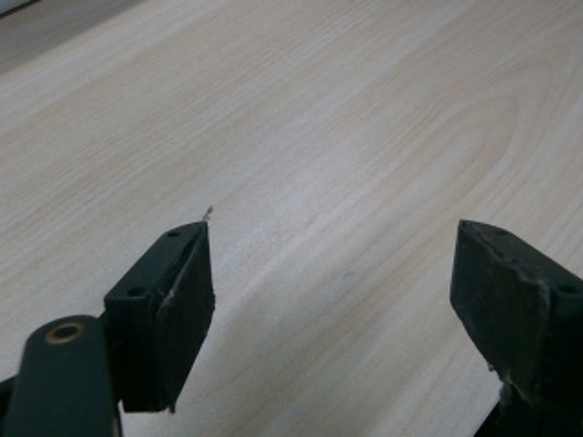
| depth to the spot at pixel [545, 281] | 6.6 cm. |
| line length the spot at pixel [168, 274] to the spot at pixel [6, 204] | 10.5 cm. |
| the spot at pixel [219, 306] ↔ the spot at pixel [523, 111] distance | 14.6 cm. |
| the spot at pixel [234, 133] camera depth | 15.6 cm. |
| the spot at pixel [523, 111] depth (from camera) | 16.3 cm. |
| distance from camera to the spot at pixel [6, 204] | 14.2 cm. |
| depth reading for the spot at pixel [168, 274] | 7.3 cm. |
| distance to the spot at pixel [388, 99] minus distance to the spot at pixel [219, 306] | 3.7 cm. |
